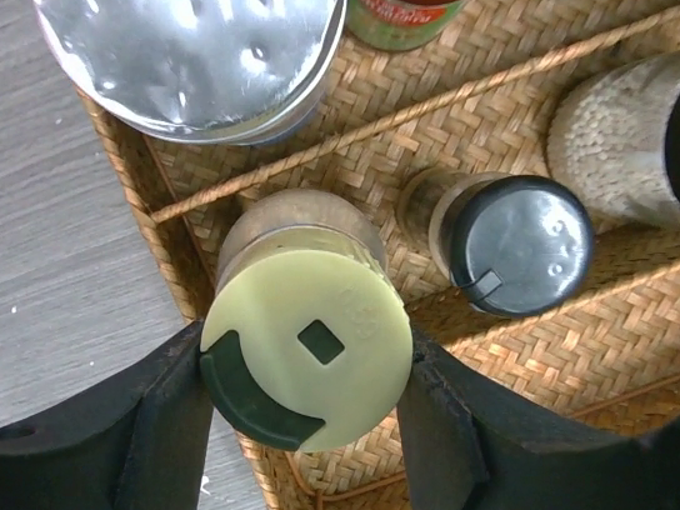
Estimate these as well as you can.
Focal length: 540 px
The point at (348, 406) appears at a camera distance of 5 inches.
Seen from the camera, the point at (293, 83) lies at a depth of 4 inches.
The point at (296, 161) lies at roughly 7 inches from the camera.
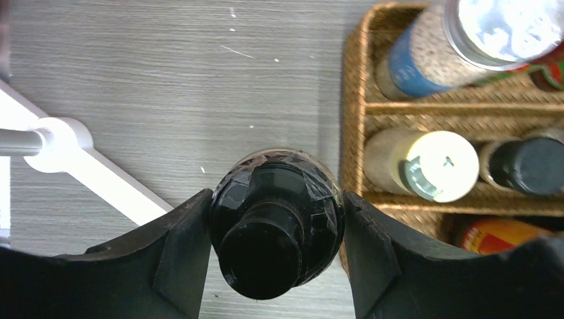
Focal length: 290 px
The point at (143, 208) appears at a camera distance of 12 inches.
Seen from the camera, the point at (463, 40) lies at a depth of 6 inches.
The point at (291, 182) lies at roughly 5 inches from the camera.
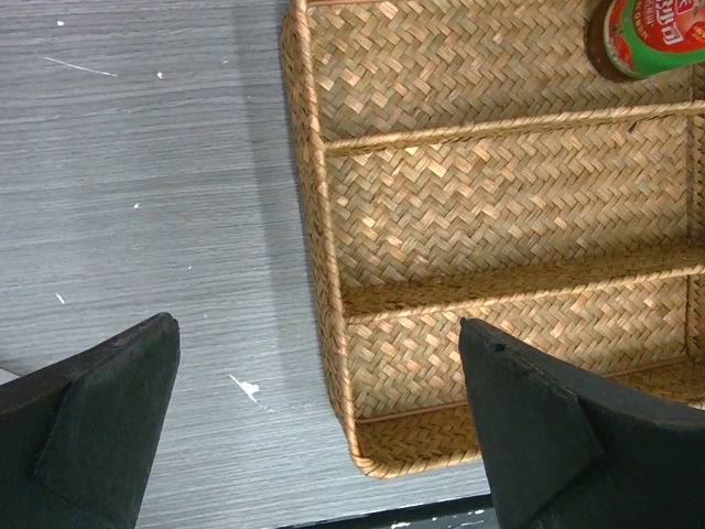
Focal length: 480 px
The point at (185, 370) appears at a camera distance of 11 inches.
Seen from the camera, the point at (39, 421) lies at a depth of 3 inches.
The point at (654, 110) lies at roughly 10 inches from the camera.
